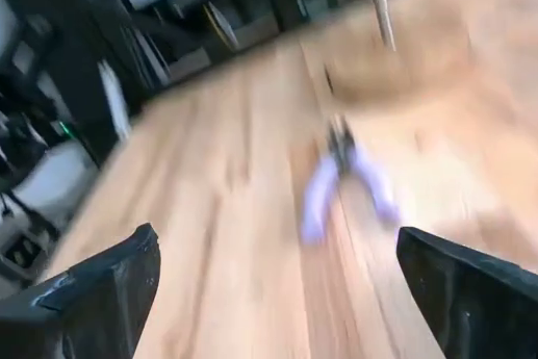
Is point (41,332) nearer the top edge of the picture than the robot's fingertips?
no

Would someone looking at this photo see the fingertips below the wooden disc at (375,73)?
yes

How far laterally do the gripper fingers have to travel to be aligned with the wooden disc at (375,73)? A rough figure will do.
right by 11cm

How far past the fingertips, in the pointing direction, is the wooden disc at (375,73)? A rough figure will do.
25cm

